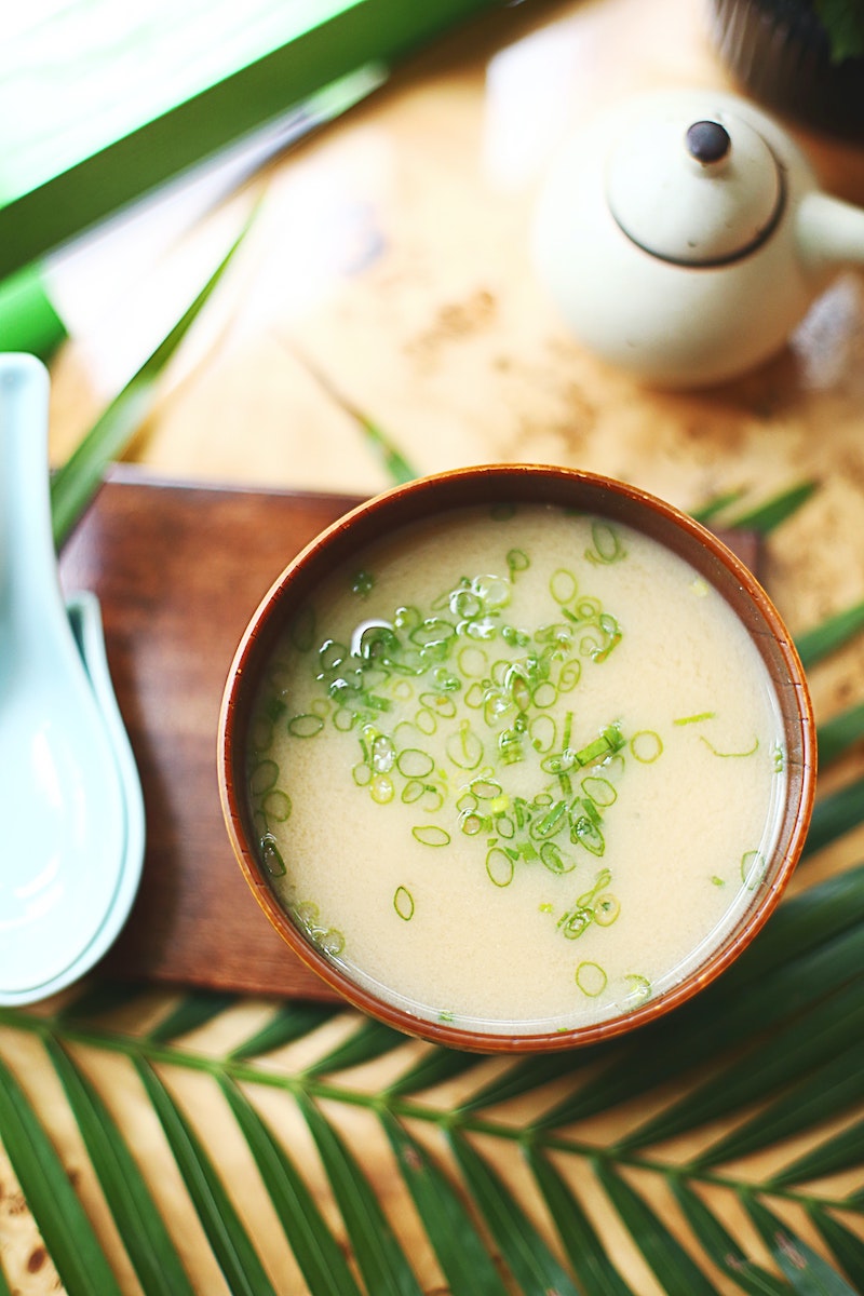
Operator: Is the breadth of the dark wooden object near (175, 701) smaller than 0.2 meters? (yes/no)
Robot: yes
Operator: What does the ceramic soup bowl near (514, 756) measure across? Roughly is fine. Answer in a sentence.
Robot: The physical width of the ceramic soup bowl near (514, 756) comes out to 0.12 meters.
Operator: 0.08 meters of clearance, enough for the brown rim of bowl near (559, 495)? (yes/no)
Robot: no
Operator: the teapot lid near (694, 186) how wide
Roughly is fine. Answer in a sentence.
Robot: The estimated width of the teapot lid near (694, 186) is 0.04 meters.
Operator: Taking depth into account, what's the distance between the teapot lid near (694, 186) and the brown rim of bowl near (559, 495)? Roughly is fine. Answer in a sentence.
Robot: The 3D distance between the teapot lid near (694, 186) and the brown rim of bowl near (559, 495) comes to 0.08 meters.
Operator: Camera-to-dark wooden object near (175, 701) range? Roughly is fine. Answer in a sentence.
Robot: Relative to the camera, the dark wooden object near (175, 701) sits at a depth of 0.41 meters.
